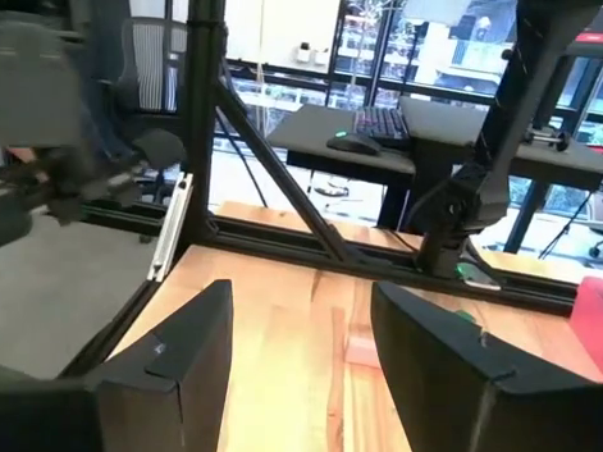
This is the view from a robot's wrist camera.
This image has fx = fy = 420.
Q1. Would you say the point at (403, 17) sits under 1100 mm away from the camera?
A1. no

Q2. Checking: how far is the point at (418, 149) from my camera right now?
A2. approximately 98.5 cm

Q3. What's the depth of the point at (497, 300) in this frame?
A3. approximately 59.6 cm

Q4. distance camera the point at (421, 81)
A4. approximately 301.7 cm

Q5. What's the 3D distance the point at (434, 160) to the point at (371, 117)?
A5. approximately 33.3 cm

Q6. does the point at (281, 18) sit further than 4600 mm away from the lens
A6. no

